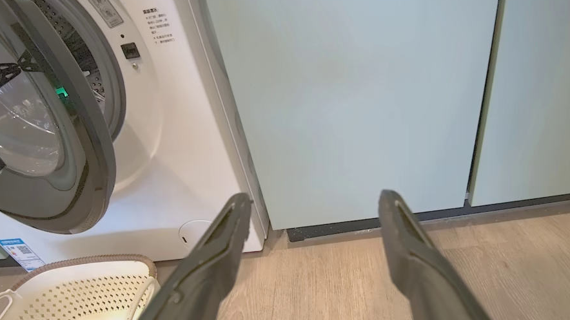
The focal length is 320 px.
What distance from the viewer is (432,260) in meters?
0.08

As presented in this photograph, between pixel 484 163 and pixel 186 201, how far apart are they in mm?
585

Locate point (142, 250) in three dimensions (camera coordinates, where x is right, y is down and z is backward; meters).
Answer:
(-0.317, 0.203, -0.732)

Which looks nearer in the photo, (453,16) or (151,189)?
(453,16)

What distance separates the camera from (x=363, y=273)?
2.098 ft

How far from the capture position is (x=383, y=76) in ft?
1.57

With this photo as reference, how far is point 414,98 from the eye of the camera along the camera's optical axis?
0.50m

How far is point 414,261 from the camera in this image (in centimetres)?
7.7

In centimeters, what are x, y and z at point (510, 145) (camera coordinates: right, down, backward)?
(41.9, -2.7, -53.9)

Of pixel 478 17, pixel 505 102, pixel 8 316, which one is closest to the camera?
pixel 478 17

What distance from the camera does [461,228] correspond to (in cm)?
68.3

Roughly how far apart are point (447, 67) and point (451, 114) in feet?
0.29

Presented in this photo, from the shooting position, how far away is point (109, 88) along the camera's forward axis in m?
0.52

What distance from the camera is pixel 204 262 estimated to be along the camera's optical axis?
3.13 inches

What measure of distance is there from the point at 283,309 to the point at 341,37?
50.5 centimetres

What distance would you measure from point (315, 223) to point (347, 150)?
0.630 ft

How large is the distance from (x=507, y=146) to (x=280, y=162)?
1.387 ft

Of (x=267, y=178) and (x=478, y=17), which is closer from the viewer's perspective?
(x=478, y=17)

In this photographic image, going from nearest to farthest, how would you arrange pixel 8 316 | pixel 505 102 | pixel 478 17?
1. pixel 478 17
2. pixel 505 102
3. pixel 8 316

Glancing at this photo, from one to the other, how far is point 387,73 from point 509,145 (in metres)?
0.28

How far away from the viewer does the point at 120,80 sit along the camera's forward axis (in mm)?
517

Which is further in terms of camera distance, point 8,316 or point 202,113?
point 8,316

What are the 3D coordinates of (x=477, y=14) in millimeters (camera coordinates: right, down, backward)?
(282, -213, -421)
